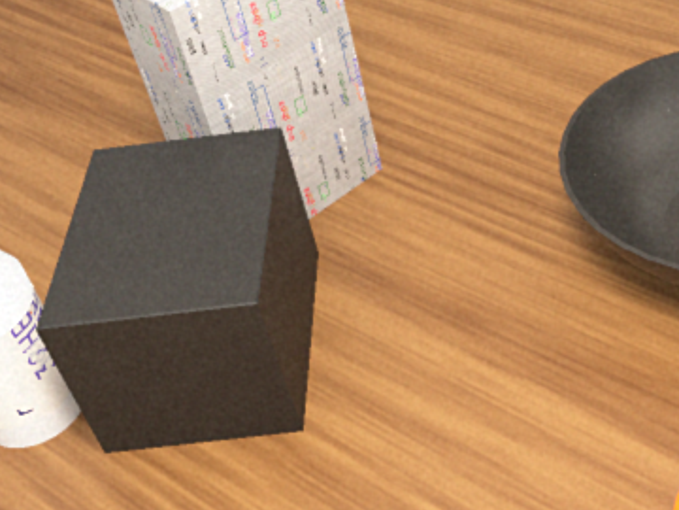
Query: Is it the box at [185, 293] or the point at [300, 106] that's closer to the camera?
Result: The box at [185, 293] is nearer the lens.
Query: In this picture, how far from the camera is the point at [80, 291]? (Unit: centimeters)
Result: 53.5 cm, roughly.
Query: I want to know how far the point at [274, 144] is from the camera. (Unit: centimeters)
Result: That's 58.6 cm.
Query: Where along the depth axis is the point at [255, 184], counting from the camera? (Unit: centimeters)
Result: That's 56.6 cm.
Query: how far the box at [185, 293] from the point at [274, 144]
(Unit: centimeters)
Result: I'd say 10.3 cm.
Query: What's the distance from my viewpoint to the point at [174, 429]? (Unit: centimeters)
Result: About 56.9 cm.
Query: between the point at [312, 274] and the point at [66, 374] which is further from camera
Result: It's the point at [312, 274].
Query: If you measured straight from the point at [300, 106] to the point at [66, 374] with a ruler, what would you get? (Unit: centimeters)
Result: Around 19.1 cm.
